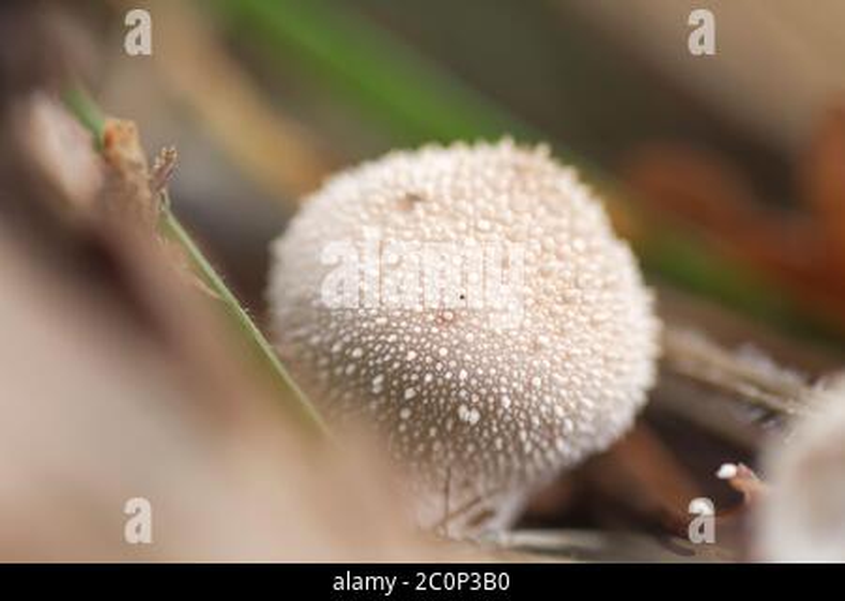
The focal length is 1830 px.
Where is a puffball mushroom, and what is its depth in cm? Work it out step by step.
Pixel: (468, 348)
Endpoints: (322, 190), (607, 446)
Apparent size = √((607 − 322)² + (446 − 190)²) = 383 px
Actual size ≈ 2.9 cm
Distance from the camera = focal length × actual size / apparent size = 1830 × 2.9 / 383 = 13.9 cm
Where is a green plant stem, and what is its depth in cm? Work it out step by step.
Pixel: (211, 280)
Endpoints: (72, 89), (327, 438)
Apparent size = √((327 − 72)² + (438 − 89)²) = 432 px
Actual size ≈ 3.2 cm
Distance from the camera = focal length × actual size / apparent size = 1830 × 3.2 / 432 = 13.6 cm
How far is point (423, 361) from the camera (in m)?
0.136
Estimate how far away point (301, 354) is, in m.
0.142
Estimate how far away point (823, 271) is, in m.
0.183
